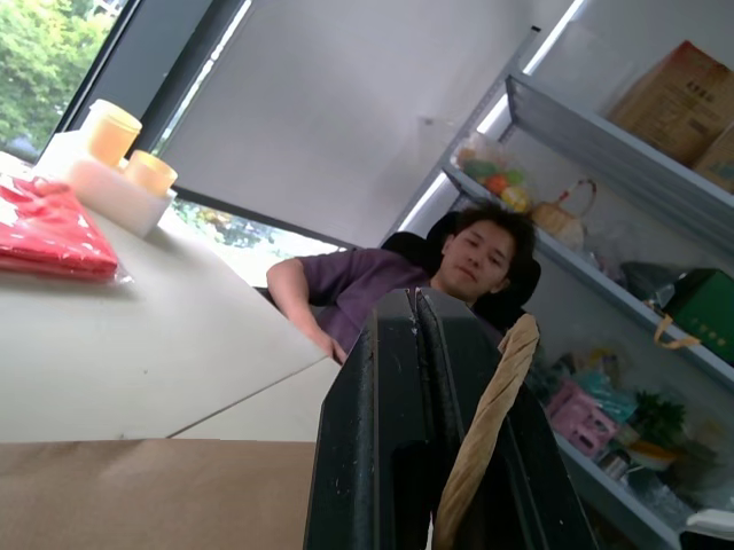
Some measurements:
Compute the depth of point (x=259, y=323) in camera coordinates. 24.2 inches or so.
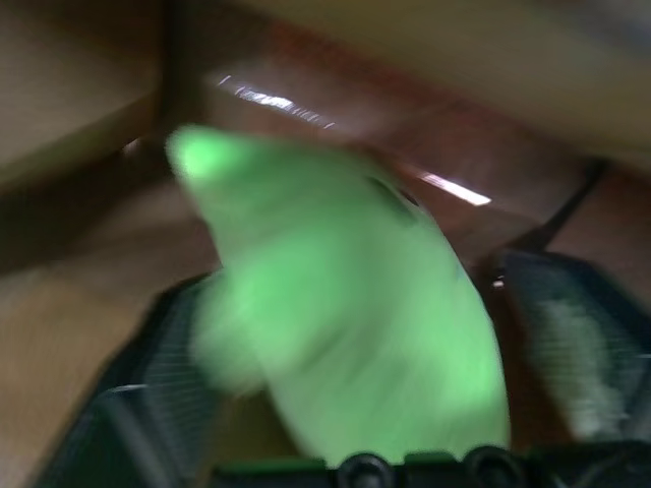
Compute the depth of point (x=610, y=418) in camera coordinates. 2.6 inches or so.
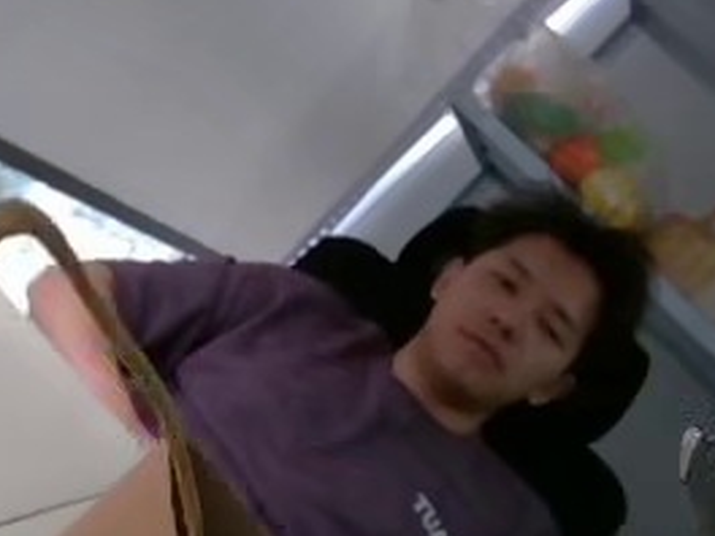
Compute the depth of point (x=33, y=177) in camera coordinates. 51.8 inches or so.
